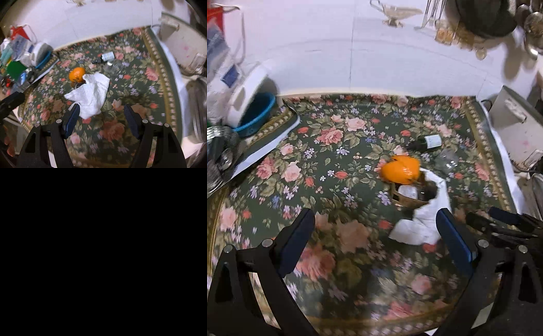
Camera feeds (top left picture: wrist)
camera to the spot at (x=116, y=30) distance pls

0.338 metres

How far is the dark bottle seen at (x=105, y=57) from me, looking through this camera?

0.271 metres

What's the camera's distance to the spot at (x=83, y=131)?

0.187 metres

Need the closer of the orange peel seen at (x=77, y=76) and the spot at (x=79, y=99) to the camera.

the spot at (x=79, y=99)

